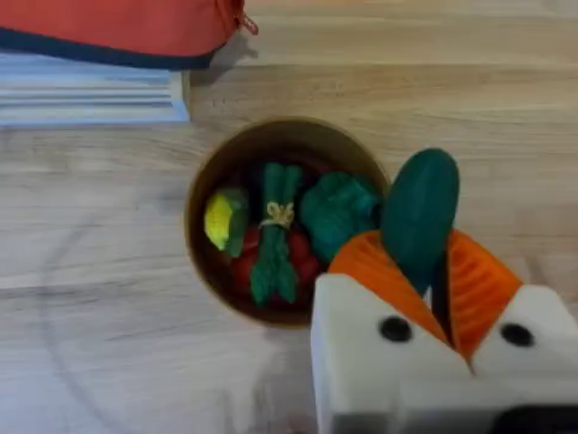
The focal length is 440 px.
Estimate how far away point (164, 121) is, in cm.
37.5
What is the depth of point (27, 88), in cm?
33.2
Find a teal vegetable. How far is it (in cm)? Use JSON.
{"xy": [338, 203], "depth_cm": 29.4}
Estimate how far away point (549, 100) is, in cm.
43.0
